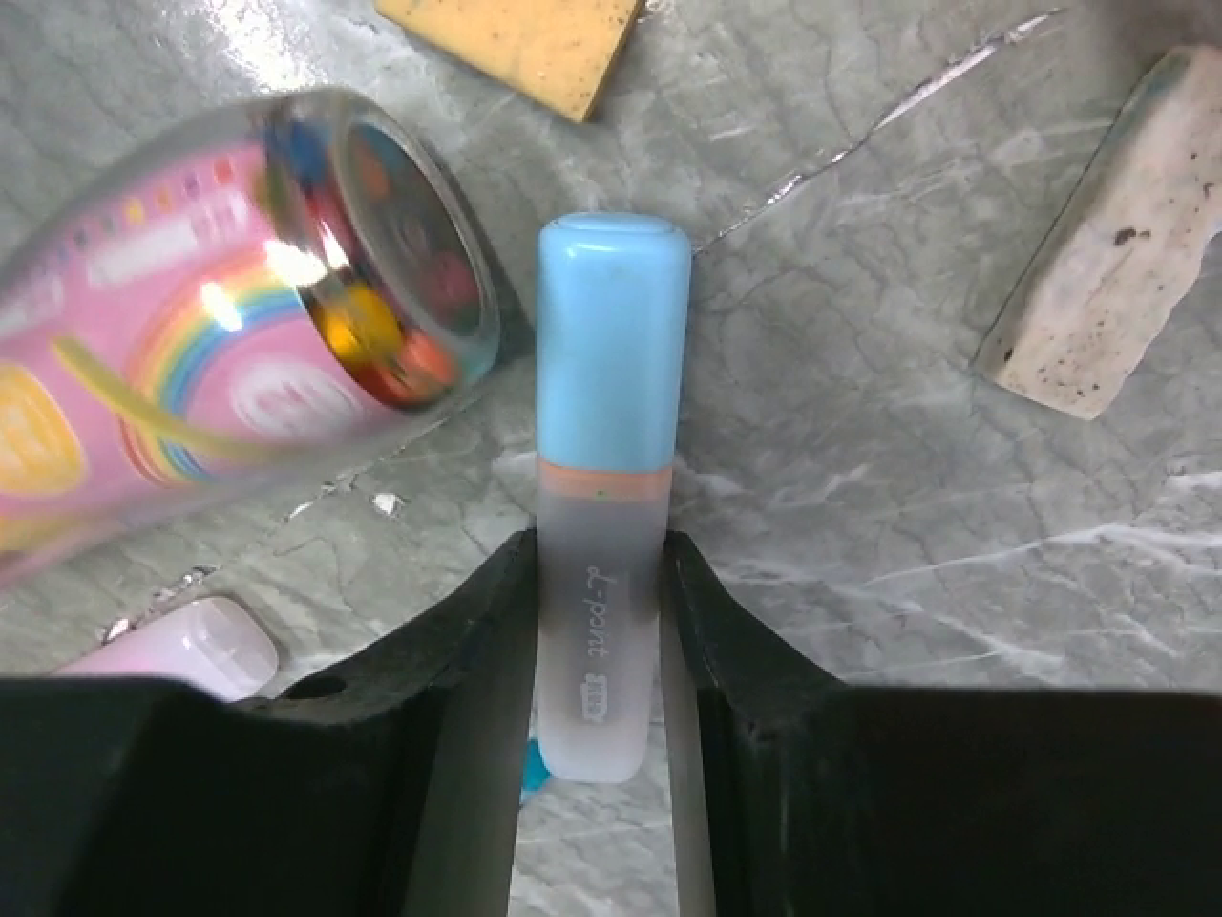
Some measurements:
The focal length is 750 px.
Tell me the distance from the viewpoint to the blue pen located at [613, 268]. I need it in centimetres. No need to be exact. Approximately 11 cm.
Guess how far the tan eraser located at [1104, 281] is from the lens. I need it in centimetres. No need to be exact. Approximately 12 cm.
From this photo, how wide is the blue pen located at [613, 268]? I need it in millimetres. Approximately 23 mm.
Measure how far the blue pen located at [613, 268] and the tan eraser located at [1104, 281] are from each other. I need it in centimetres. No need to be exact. Approximately 8 cm.
